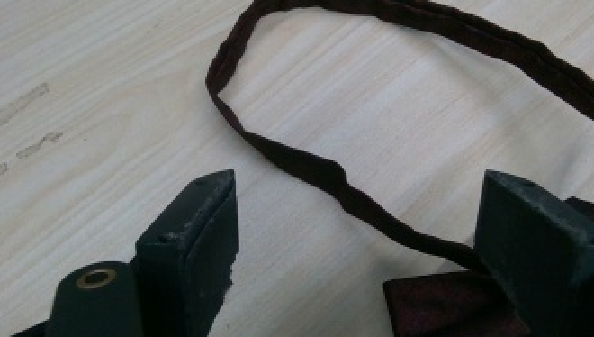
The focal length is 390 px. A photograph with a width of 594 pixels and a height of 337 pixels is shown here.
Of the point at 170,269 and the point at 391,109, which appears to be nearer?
the point at 170,269

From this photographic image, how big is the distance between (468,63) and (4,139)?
0.652 ft

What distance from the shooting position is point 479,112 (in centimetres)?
15.7

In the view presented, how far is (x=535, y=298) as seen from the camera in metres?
0.072

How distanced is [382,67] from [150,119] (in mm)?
101

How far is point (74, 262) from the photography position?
0.145 m

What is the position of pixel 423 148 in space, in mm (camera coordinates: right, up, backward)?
(51, 8, -152)

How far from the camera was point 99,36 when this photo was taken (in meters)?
0.189

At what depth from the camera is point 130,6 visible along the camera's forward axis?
0.195 metres

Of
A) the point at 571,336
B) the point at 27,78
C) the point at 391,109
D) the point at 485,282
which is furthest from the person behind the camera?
the point at 27,78

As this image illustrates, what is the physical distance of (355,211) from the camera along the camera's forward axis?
0.468 ft

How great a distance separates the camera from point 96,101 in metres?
0.174

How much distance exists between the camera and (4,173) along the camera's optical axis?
0.533ft

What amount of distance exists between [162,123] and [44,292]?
75 mm

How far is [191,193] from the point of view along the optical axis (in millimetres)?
88

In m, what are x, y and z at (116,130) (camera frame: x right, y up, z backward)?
(-0.074, 0.016, -0.167)

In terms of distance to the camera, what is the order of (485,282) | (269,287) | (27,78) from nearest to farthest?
(485,282) < (269,287) < (27,78)

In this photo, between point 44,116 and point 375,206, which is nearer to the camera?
point 375,206

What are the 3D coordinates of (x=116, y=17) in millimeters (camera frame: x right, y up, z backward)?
(-86, 72, -193)

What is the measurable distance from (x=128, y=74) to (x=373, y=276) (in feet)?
0.444

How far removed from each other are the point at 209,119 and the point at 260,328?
8.5 cm

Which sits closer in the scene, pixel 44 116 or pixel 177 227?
pixel 177 227

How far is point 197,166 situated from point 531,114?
13.8 centimetres
